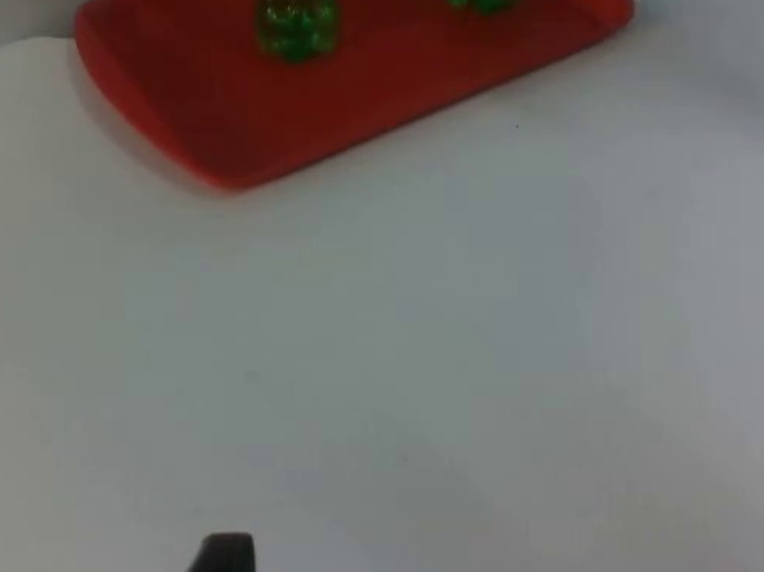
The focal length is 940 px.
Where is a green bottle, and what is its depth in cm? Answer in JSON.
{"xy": [295, 6], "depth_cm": 65.7}
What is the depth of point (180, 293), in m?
0.553
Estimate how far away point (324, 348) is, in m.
0.519
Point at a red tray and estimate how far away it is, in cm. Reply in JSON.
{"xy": [169, 49], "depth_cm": 70.8}
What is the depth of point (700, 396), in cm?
48.4
